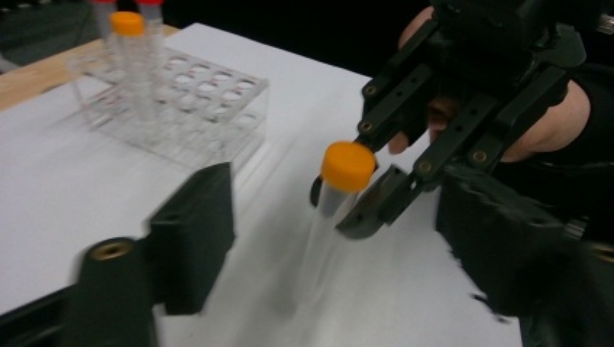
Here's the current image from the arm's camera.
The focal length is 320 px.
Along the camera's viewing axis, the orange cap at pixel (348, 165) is 5.0 inches out.
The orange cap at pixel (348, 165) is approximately 0.8 inches in width.
